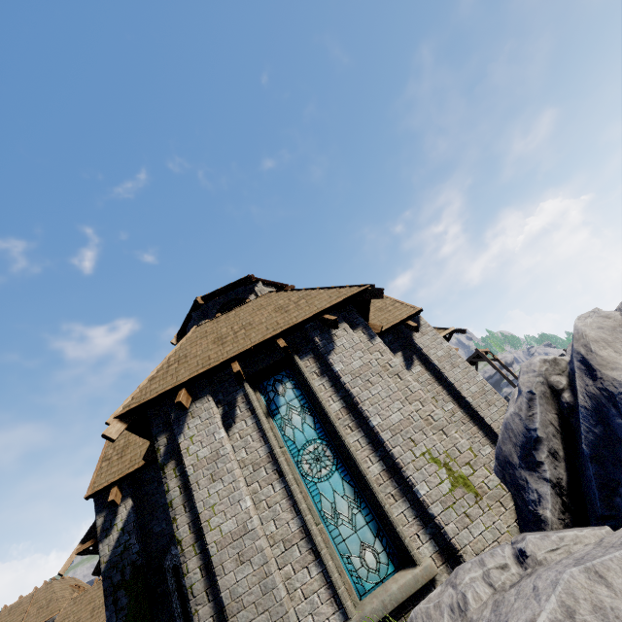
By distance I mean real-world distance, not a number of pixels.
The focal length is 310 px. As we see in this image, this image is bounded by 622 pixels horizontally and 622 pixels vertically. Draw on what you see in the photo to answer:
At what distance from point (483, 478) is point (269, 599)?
174 inches

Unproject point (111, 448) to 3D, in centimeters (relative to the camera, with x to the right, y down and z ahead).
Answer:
(-680, 468, 1059)

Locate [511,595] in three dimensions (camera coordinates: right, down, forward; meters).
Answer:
(2.50, 3.54, 3.88)

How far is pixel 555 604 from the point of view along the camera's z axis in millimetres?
3209

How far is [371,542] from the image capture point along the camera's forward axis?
19.1 feet

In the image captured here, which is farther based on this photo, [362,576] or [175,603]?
[175,603]

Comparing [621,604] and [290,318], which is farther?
[290,318]

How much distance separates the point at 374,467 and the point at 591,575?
3.50 m

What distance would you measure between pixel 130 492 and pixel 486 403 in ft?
36.2

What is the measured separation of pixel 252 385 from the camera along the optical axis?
778 centimetres

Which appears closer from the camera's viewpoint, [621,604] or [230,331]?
[621,604]

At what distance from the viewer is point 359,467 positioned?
249 inches

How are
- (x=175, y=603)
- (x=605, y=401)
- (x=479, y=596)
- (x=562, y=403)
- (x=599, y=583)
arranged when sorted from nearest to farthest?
(x=599, y=583) < (x=479, y=596) < (x=605, y=401) < (x=562, y=403) < (x=175, y=603)

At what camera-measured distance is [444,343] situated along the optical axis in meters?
10.9

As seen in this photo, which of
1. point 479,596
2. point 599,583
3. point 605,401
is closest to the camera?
point 599,583

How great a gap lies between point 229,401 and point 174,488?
2.02 m

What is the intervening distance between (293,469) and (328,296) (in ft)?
14.8

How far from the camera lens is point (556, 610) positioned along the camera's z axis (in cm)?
315

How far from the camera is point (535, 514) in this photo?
212 inches

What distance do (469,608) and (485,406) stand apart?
20.8 feet

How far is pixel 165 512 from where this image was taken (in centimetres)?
888

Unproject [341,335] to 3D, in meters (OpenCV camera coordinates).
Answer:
(0.79, 0.64, 8.03)

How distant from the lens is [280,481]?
21.0 ft
